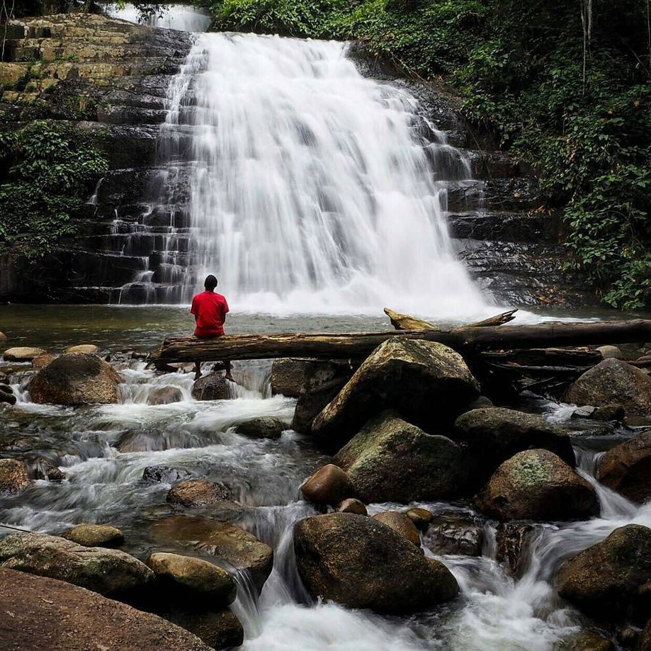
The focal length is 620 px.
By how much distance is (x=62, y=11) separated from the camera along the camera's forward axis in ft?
83.0

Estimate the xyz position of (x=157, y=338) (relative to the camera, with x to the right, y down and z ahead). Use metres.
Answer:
(-2.74, 0.22, 10.12)

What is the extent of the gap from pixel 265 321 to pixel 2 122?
10883 mm

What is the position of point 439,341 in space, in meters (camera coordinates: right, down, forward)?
(1.17, 0.16, 6.35)

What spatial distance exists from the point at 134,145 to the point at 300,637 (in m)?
16.1

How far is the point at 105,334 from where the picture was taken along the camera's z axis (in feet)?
34.6

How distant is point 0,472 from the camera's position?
481cm

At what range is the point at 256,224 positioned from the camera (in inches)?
652

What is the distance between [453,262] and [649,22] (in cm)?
861

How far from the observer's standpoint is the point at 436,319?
13.0m

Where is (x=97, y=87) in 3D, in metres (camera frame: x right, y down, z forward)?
(-6.97, -7.27, 18.98)

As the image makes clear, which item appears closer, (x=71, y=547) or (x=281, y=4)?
(x=71, y=547)

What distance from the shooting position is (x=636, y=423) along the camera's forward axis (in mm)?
6238

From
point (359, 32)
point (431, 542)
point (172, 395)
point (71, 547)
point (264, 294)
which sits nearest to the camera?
point (71, 547)

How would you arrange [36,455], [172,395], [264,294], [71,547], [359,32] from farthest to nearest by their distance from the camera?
[359,32], [264,294], [172,395], [36,455], [71,547]

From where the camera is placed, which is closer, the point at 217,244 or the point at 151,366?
the point at 151,366

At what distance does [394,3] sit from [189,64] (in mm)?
9260

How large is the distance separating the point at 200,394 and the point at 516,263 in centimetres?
1113

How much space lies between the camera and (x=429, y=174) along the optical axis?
1862 cm

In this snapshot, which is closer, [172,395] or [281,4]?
[172,395]

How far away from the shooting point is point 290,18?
26106 millimetres

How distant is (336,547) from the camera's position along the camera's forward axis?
380 cm

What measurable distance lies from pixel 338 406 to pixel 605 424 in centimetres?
273
